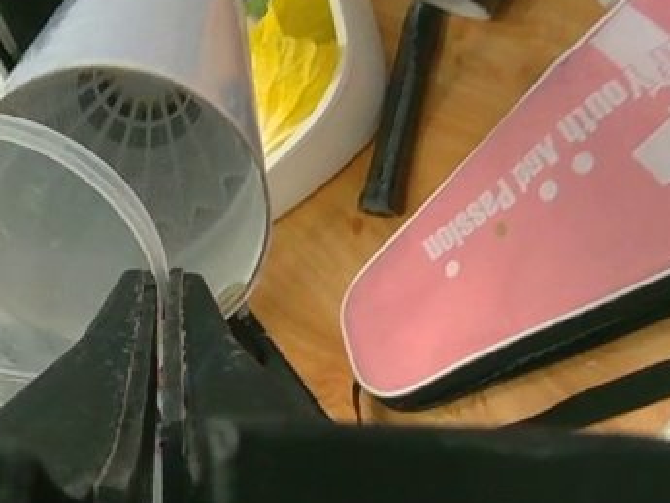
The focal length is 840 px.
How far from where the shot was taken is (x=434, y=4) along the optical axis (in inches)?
25.23

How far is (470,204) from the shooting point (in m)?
0.538

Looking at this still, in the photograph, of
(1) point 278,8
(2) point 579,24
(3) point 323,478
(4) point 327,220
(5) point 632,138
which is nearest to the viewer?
(3) point 323,478

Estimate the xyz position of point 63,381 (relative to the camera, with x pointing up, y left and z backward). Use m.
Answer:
(-0.014, 0.029, -0.088)

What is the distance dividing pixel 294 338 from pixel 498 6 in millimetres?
285

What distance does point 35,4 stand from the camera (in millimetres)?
375

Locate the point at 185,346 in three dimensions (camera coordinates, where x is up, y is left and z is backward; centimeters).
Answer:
(-1.2, 1.8, -10.2)

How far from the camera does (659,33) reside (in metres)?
0.473

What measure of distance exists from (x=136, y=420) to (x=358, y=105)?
553mm

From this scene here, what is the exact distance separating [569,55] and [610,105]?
0.162 feet

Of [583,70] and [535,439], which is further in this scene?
[583,70]

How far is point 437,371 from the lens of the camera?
1.729 feet

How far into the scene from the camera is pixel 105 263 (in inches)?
6.21

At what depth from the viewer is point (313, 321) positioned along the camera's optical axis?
64.8cm

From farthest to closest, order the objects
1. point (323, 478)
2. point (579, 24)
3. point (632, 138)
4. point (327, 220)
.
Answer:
point (327, 220), point (579, 24), point (632, 138), point (323, 478)

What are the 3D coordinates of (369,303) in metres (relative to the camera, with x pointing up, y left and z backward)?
(-0.034, -0.020, -0.579)

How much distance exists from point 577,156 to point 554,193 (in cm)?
2.4

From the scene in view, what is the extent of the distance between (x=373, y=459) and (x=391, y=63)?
0.653 meters

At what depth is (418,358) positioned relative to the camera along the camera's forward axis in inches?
21.25

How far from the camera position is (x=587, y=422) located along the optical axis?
0.482 meters

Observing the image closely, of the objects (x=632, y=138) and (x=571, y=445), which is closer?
(x=571, y=445)

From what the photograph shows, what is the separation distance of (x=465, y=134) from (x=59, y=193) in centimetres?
47.4
